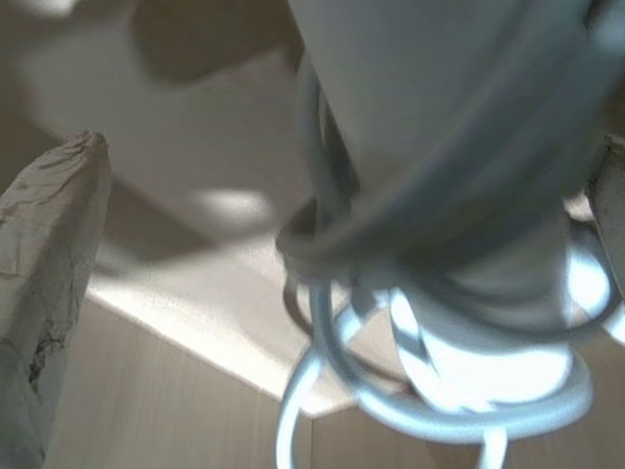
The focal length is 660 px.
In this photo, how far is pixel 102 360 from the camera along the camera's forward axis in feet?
0.603

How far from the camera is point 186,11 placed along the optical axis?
117mm

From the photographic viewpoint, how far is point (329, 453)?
0.228 meters

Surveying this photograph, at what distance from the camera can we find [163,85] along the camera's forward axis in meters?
0.130

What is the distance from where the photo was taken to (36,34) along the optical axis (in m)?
0.122

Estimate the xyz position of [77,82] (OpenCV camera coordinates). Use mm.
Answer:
(-48, -31, 130)

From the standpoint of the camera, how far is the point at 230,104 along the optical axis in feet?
0.438

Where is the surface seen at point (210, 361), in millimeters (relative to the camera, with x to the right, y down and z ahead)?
(-33, 41, 213)

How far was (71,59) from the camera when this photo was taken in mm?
126

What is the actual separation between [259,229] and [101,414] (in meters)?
0.067

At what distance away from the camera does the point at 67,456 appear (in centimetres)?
16.9

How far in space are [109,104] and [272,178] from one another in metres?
0.039

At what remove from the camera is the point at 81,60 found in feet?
0.413

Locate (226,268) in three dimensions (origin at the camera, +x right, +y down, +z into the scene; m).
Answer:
(-0.024, 0.009, 0.178)

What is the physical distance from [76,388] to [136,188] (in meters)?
0.059

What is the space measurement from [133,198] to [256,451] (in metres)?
0.100

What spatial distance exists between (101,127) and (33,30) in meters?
0.025
